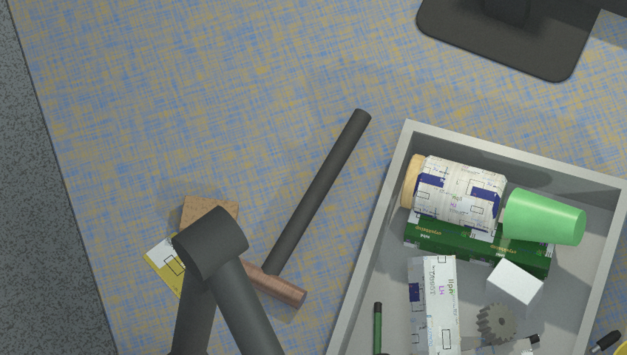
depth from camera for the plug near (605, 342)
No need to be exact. From the lens, the plug near (605, 342) is about 3.4 m away.
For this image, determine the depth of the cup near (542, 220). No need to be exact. In camera coordinates, the cup near (542, 220) has a depth of 3.3 m.
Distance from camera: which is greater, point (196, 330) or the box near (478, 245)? Comparing point (196, 330) with the box near (478, 245), the object at greater depth is the box near (478, 245).
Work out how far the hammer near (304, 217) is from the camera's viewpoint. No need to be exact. From the lens, the hammer near (304, 217) is about 3.4 m away.
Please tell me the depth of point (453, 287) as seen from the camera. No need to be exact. The scene depth at point (453, 287) is 3.3 m.
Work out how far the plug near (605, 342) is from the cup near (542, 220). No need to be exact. Measured in 3D, the distance from the plug near (605, 342) to the cup near (542, 220) is 0.2 m.
